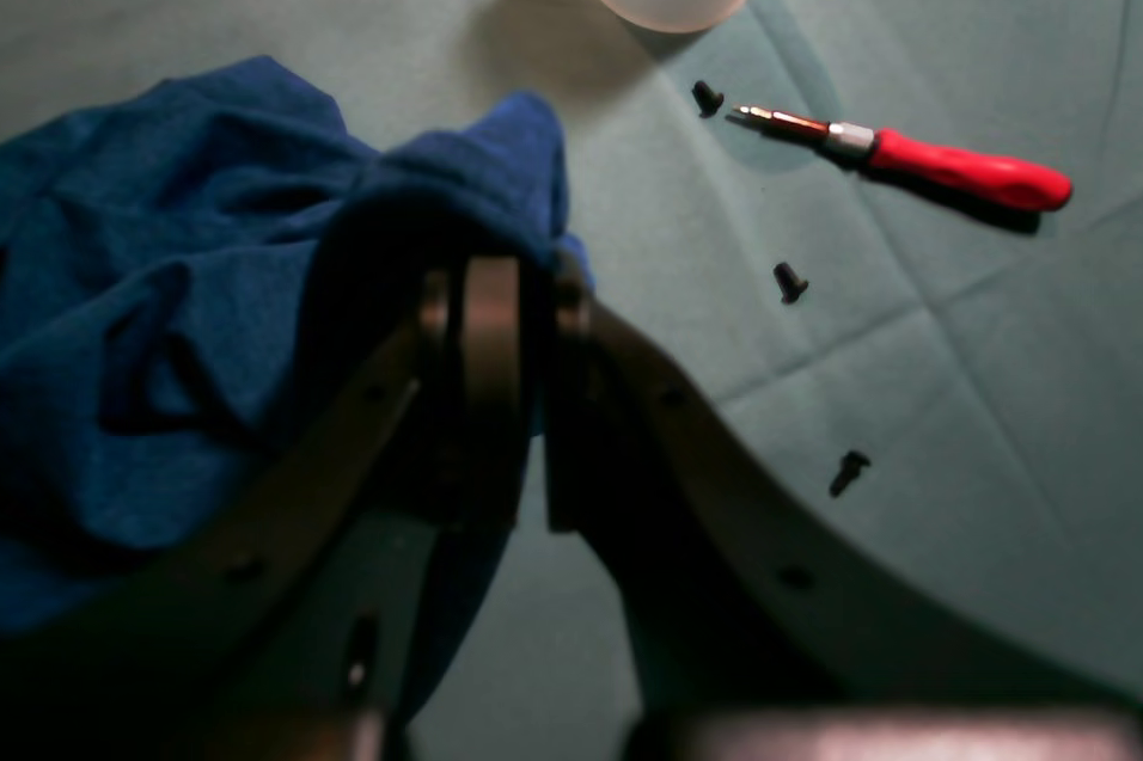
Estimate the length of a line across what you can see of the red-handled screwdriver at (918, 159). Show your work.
Actual size ≈ 14.5 cm
Edges: (738, 114), (1069, 197)
Size in the image = sqrt((1069 - 738)^2 + (197 - 114)^2) = 341 px
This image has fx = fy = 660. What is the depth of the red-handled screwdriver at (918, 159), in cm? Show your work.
Distance from the camera = focal length * actual size / size in the image = 660 * 14.5 / 341 = 28.1 cm
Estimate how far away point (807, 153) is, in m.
0.286
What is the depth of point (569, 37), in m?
0.289
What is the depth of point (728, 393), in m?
0.248
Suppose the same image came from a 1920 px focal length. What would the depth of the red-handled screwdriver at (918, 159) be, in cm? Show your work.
Distance from the camera = focal length * actual size / size in the image = 1920 * 14.5 / 341 = 81.6 cm
